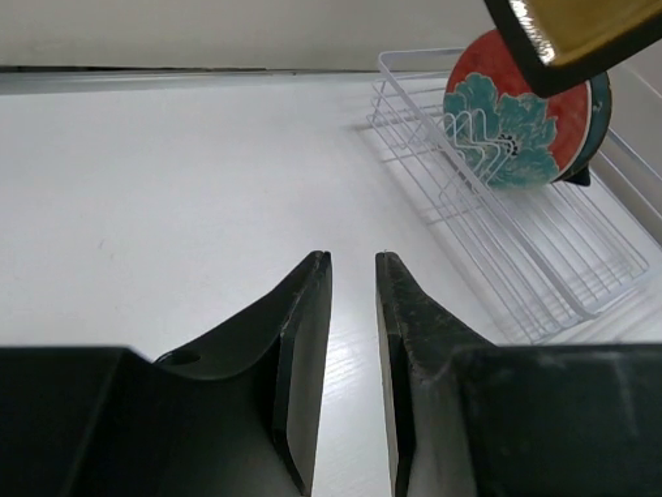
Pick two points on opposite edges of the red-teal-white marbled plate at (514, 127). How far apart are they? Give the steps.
Physical span ≈ 22.6 cm
Opposite edges: (445, 90), (597, 149)
Span in pixels = √((597 − 445)² + (149 − 90)²) = 163 px
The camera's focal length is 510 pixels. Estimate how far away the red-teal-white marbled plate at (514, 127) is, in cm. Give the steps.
Depth = focal length × physical span / span in pixels = 510 × 22.6 / 163 = 70.7 cm
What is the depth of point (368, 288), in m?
0.552
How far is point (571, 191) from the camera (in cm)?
80.9
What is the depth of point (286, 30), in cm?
71.9
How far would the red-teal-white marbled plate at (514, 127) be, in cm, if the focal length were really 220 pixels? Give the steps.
Depth = focal length × physical span / span in pixels = 220 × 22.6 / 163 = 30.5 cm
